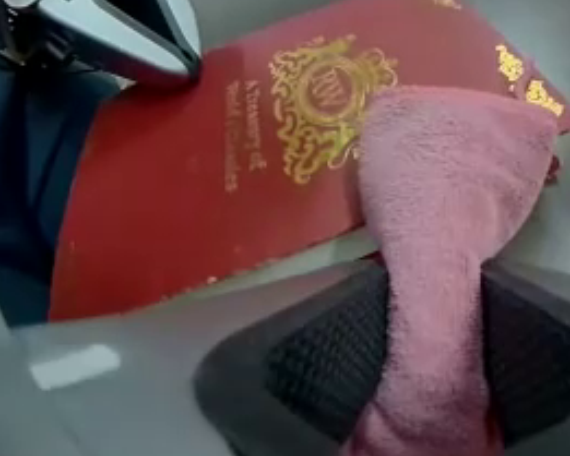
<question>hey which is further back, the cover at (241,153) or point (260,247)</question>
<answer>The cover at (241,153)</answer>
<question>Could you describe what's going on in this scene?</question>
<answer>A pink fuzzy cloth is bunched up between the dark jaws of a gripper. Behind it lies a red book with gold decoration on a pale surface. Part of another metallic device and some dark blue material show at the left.</answer>
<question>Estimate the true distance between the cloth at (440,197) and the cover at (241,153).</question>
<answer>109mm</answer>
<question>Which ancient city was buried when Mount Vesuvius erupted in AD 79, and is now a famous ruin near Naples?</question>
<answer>Pompeii</answer>
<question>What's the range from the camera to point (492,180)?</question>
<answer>89mm</answer>
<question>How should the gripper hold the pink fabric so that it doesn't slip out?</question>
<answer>Pinch it firmly between both jaws.</answer>
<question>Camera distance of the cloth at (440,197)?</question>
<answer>96mm</answer>
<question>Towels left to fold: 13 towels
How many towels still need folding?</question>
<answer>There are 13 towels left to fold.</answer>
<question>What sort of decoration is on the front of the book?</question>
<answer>It has an ornate, swirling gold emblem with letters in the middle.</answer>
